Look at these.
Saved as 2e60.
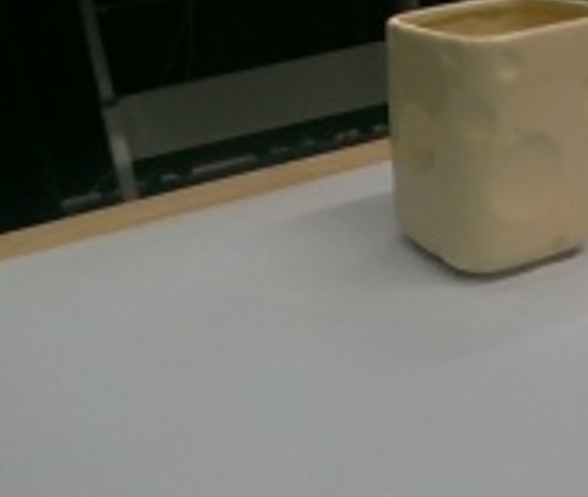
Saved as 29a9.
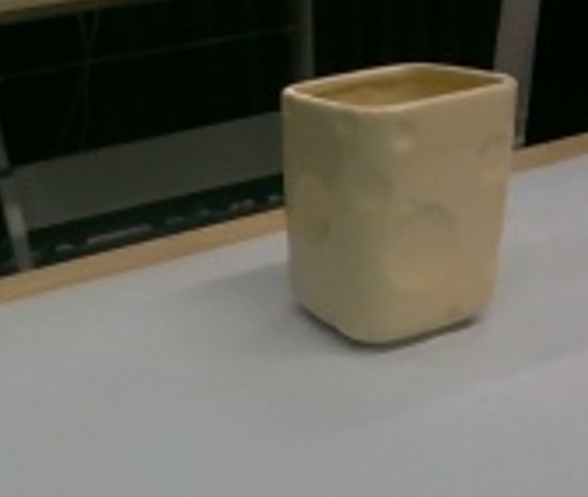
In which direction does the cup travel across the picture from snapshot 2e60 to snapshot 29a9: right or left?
left
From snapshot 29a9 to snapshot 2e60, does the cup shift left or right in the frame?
right
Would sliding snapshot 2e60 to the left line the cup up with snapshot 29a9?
yes
